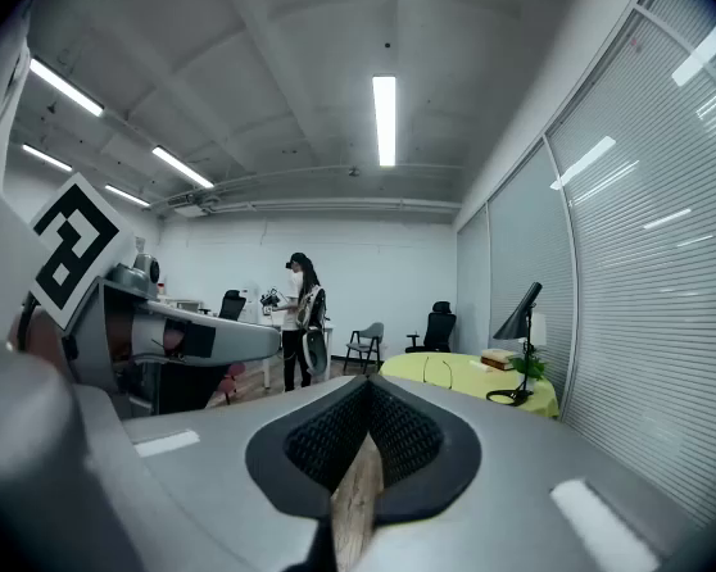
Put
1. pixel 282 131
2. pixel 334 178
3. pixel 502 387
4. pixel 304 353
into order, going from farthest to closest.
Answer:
1. pixel 334 178
2. pixel 282 131
3. pixel 304 353
4. pixel 502 387

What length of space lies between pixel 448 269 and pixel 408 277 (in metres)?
0.726

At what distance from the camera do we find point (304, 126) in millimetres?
2544

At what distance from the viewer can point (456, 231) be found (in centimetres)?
309.0

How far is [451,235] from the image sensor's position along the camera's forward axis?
10.706ft

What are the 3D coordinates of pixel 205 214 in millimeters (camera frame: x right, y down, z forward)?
(-3834, -1731, 4001)

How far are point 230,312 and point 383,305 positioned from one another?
104.06 inches

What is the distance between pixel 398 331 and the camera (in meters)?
3.273

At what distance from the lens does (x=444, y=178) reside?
119.81 inches

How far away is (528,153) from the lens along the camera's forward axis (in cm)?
105.4

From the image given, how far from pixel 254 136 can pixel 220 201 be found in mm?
1806

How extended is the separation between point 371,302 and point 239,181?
3.906 metres

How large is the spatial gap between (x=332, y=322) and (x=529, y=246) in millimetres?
3061

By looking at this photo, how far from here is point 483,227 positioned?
2.069 metres

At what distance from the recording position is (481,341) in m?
1.944

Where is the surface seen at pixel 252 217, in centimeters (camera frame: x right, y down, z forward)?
(-244.4, -154.8, 400.5)

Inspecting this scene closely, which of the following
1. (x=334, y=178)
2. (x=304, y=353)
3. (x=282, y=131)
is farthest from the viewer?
(x=334, y=178)

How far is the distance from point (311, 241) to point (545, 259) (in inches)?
140.99

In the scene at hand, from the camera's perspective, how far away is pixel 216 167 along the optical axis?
3.468 m

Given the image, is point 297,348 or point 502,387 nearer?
point 502,387

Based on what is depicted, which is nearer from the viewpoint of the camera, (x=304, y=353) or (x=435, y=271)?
(x=304, y=353)

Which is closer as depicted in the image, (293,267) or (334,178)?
(293,267)

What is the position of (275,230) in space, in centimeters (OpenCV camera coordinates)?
(-177.2, -117.3, 386.8)
